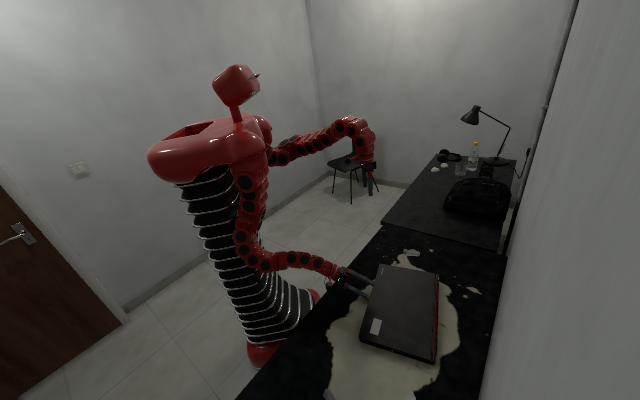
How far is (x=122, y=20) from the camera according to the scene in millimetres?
1756

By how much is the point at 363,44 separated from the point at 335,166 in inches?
55.60

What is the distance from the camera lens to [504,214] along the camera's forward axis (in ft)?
4.222

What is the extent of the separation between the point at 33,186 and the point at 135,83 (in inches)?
37.88

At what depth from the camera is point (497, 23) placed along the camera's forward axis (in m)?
2.043

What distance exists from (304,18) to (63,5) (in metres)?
2.274

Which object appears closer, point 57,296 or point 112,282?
point 57,296

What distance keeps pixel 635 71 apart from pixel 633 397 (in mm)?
214

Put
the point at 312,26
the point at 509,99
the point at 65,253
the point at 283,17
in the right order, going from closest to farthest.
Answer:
the point at 65,253 < the point at 509,99 < the point at 283,17 < the point at 312,26

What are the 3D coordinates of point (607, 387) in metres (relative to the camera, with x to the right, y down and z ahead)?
(0.126, 0.082, 0.108)

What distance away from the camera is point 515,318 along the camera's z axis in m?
0.436

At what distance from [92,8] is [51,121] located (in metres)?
0.796

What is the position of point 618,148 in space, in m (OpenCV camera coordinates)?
(0.204, -0.035, 0.168)

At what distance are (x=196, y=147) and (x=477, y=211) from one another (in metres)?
1.414

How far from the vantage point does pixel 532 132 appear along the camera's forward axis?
2.231 meters

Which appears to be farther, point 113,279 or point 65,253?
point 113,279

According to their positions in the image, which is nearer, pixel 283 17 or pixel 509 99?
pixel 509 99

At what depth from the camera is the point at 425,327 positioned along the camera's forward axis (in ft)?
2.907

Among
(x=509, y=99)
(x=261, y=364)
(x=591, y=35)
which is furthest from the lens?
(x=509, y=99)

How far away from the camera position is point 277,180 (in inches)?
126.45

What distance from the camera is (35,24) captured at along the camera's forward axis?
1.467 m

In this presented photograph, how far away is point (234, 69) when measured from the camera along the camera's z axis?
0.856 m

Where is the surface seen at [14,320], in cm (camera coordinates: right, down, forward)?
(-195.4, 77.1, 157.6)
